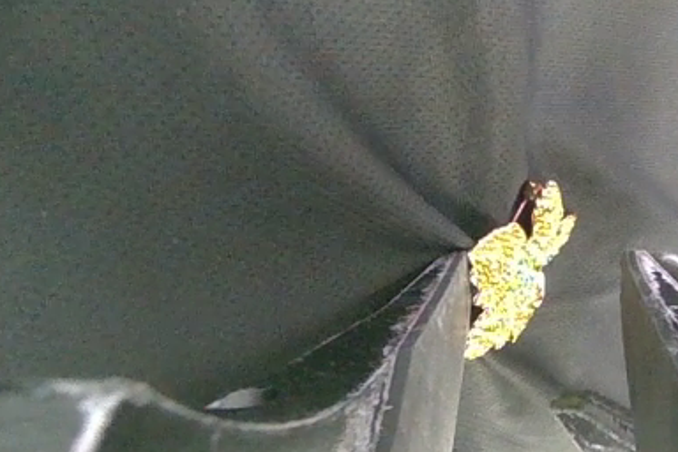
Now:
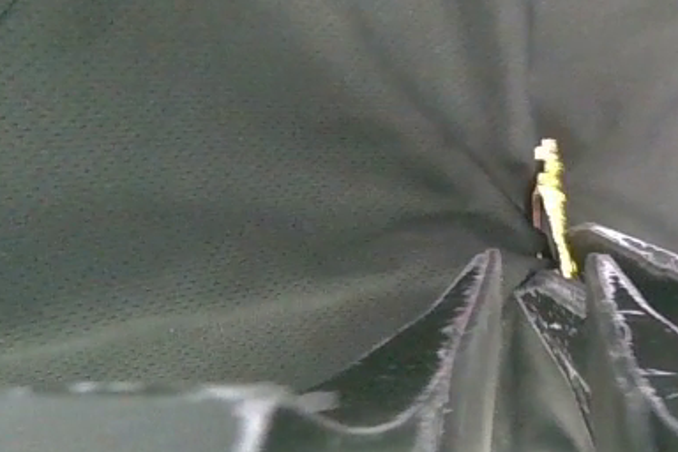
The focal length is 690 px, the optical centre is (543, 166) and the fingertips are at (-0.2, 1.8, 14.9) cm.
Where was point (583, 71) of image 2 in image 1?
[589, 90]
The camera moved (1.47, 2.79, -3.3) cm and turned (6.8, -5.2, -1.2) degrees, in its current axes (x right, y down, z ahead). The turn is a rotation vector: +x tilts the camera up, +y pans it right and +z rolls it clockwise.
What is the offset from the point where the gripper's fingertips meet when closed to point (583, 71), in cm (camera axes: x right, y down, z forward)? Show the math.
In image 1: (589, 90)
Lens distortion: small
With the camera's turn undone = (589, 90) rotated by (-6.8, 5.2, 1.2) degrees = (653, 174)
Shift in y = 174 - 71 = 103 px
Pixels from centre = 174 - 166 = 8 px
Depth = (focal length · move down - pixels from centre · move ahead) / shift = (690 · 2.79 - 8 · (-3.3)) / 103 = (1925.1 - (-26.4)) / 103 = 1951.5 / 103 = 18.9 cm
Right of the camera = (x - centre x) · depth / focal length = (583 - 543) · 18.9 / 690 = 1.1 cm
Down from the camera = (y - centre y) · depth / focal length = (71 - 166) · 18.9 / 690 = -2.6 cm
From the fingertips = (right, down, depth) - fingertips = (1.1, -2.6, 18.9) - (-0.2, 1.8, 14.9) = (1.3, -4.4, 4.0) cm
If I closed now, would that point be between the fingertips? no
